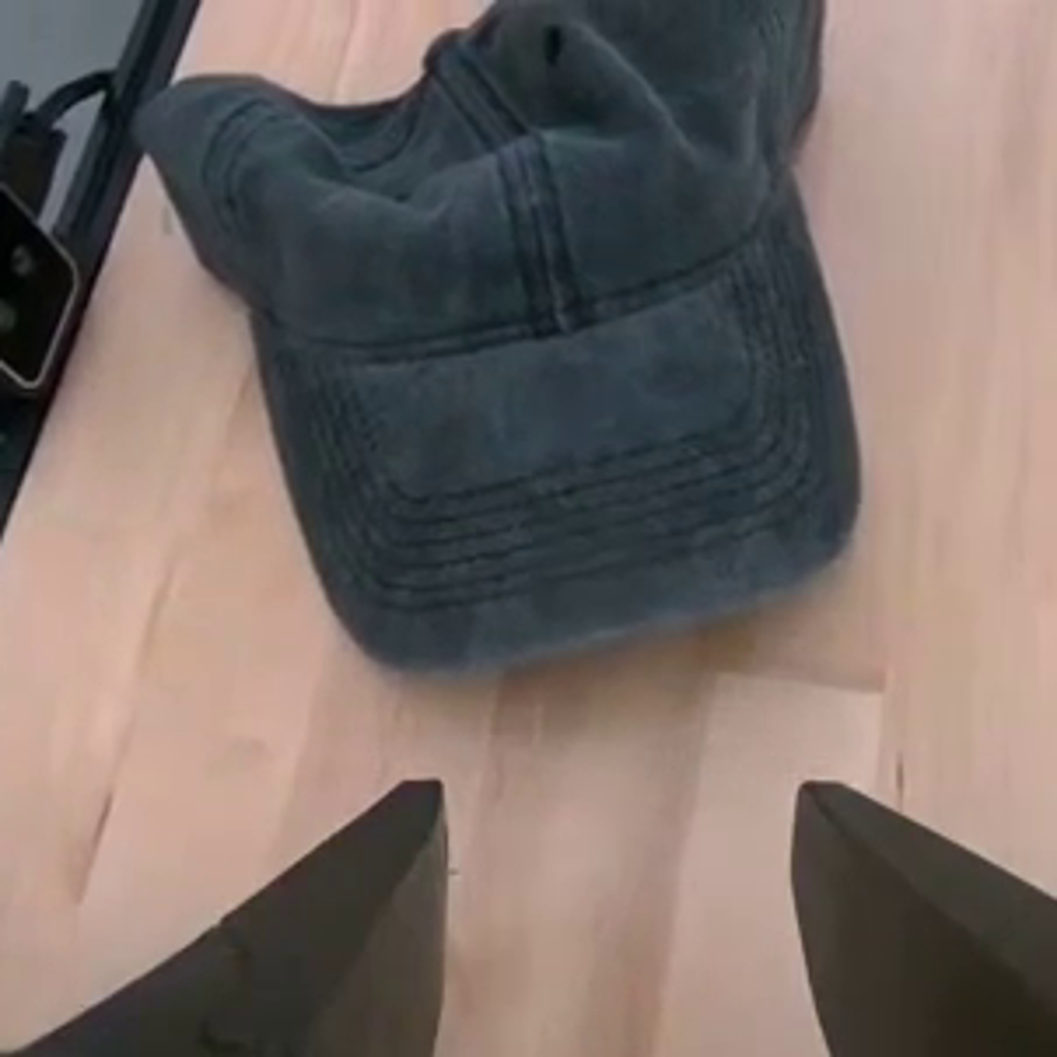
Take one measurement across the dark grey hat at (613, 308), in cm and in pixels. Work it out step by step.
Real span ≈ 14.8 cm
Edge pixels: (267, 384), (815, 265)
Apparent span = √((815 - 267)² + (384 - 265)²) = 561 px
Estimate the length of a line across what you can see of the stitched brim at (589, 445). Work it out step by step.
Real span ≈ 14.3 cm
Edge pixels: (297, 514), (846, 385)
Apparent span = √((846 - 297)² + (514 - 385)²) = 564 px
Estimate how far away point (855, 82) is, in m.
0.333
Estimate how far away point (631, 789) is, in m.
0.271
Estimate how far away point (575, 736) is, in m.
0.277
